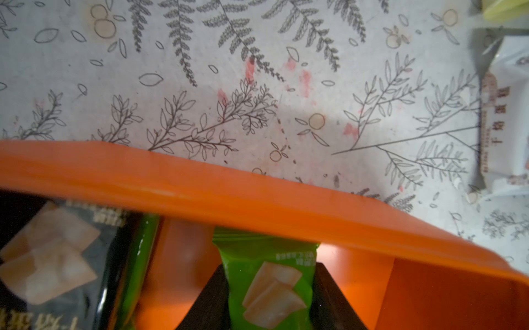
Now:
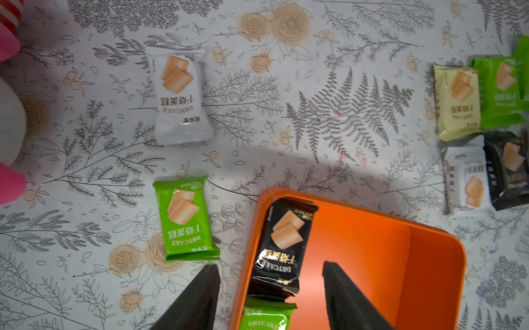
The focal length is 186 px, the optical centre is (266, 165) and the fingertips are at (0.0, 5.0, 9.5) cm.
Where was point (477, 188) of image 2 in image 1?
out of view
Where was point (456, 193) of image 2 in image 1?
[507, 147]
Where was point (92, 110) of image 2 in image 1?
out of view
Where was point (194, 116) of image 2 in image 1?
out of view
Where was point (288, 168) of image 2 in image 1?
[122, 99]
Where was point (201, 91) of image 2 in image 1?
out of view
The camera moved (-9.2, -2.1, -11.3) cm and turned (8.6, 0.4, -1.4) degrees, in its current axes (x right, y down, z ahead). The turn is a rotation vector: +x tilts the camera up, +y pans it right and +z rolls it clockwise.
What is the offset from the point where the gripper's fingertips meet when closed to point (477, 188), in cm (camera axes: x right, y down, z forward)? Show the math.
In image 1: out of view, so can't triangulate
Depth ≈ 21.1 cm
Right of the camera ≈ 24.1 cm
Down from the camera ≈ 2.4 cm
From the fingertips = (right, down, depth) - fingertips = (24.1, 2.4, 21.1) - (0.0, 5.0, 9.5) = (24.1, -2.6, 11.6) cm
Between the fingers? no
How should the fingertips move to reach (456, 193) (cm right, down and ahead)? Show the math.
In image 1: (507, 147)
Lens distortion: small
With the camera's turn undone = (507, 147) rotated by (-8.6, -0.4, 1.4) degrees = (503, 181)
Shift in x = 503 - 456 = 47 px
Pixels from centre = 503 - 266 = 237 px
Depth = (focal length · move right - pixels from centre · move ahead) / shift = (186 · (-9.2) - 237 · (-11.3)) / 47 = (-1711.2 - (-2678.1)) / 47 = 966.9 / 47 = 20.6 cm
Right of the camera ≈ 21.2 cm
Down from the camera ≈ 3.0 cm
From the fingertips = (right, down, depth) - fingertips = (21.2, 3.0, 20.6) - (0.0, 5.0, 9.5) = (21.2, -2.0, 11.1) cm
Between the fingers? no
